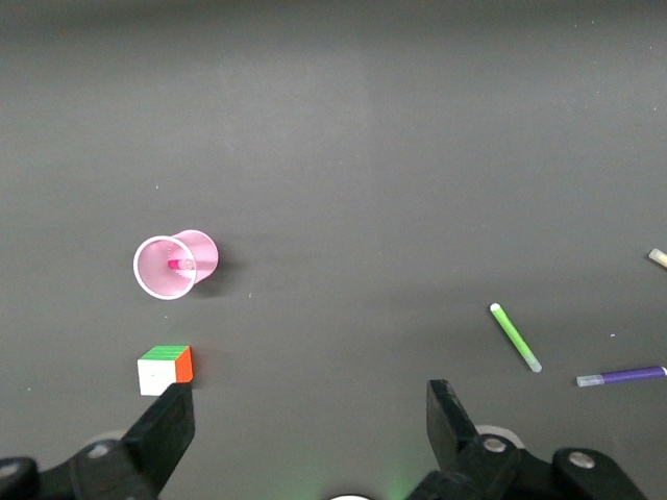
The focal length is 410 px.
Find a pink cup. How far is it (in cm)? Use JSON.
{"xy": [170, 263], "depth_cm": 62.7}
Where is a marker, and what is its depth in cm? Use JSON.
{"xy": [496, 309], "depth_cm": 62.3}
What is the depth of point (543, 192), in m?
0.595
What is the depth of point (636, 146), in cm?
57.5
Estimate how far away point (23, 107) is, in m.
0.625
